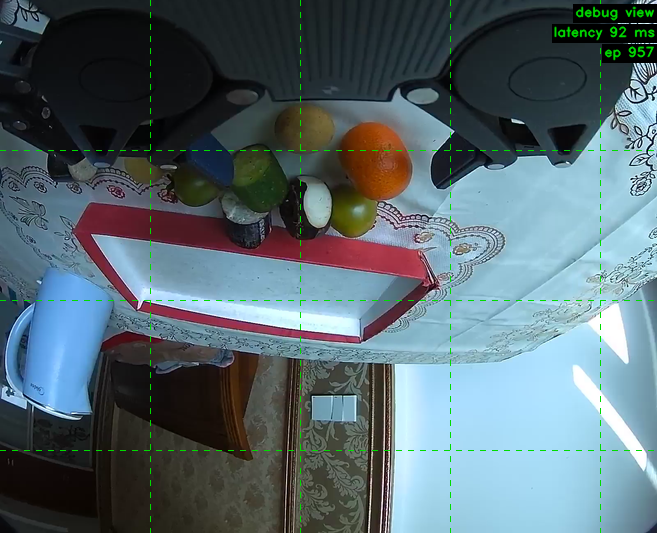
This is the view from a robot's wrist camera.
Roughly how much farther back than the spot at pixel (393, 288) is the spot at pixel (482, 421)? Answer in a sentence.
The distance from the camera to the spot at pixel (482, 421) minus the distance to the spot at pixel (393, 288) comes out to 414 mm.
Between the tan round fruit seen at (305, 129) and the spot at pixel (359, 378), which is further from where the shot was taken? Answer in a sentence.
Depth comparison of the spot at pixel (359, 378) and the tan round fruit seen at (305, 129): the farther is the spot at pixel (359, 378).
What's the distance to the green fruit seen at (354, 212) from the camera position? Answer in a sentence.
The distance from the camera to the green fruit seen at (354, 212) is 194 mm.
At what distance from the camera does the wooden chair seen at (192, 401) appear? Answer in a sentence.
The image puts the wooden chair seen at (192, 401) at a depth of 1287 mm.
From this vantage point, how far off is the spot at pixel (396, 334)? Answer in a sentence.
Seen from the camera, the spot at pixel (396, 334) lies at a depth of 484 mm.
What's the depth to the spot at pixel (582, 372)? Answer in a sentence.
In camera coordinates, the spot at pixel (582, 372) has a depth of 626 mm.
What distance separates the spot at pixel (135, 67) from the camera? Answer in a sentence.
Looking through the camera, the spot at pixel (135, 67) is about 44 mm away.
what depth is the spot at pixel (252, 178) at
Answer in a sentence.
Along the camera's viewing axis, the spot at pixel (252, 178) is 167 mm out.
